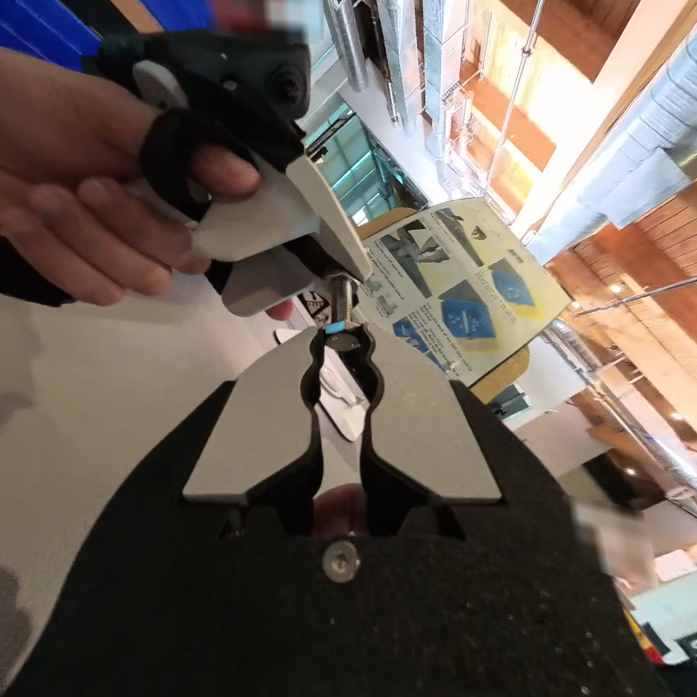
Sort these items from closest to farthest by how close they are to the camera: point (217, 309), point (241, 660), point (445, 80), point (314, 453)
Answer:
point (241, 660)
point (314, 453)
point (217, 309)
point (445, 80)

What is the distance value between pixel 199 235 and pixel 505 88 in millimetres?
5000

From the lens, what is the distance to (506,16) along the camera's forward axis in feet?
8.886

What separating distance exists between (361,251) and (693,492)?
7.639 metres

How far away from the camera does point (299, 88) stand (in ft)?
0.632

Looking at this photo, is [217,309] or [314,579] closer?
[314,579]

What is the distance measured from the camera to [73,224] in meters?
0.118

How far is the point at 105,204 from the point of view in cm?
12.1

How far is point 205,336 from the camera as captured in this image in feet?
1.093

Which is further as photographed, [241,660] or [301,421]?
[301,421]

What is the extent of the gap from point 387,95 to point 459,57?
190.1 centimetres

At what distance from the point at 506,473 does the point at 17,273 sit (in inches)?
7.49

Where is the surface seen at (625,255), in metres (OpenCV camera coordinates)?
(3.056, -1.023, 3.424)

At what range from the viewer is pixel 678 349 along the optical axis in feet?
12.768

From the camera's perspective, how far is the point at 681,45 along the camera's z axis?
1455mm

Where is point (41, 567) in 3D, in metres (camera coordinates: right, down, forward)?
(-0.133, 0.094, 0.127)

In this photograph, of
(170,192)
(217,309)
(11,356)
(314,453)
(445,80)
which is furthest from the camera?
(445,80)

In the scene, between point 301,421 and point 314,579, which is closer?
point 314,579

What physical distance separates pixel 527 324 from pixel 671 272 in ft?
13.987

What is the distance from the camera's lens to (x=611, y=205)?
7.517ft

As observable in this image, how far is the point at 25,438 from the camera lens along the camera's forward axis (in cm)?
15.0

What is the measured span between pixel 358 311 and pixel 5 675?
1.287 ft

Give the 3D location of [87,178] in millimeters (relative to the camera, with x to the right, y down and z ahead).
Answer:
(-112, -73, 129)
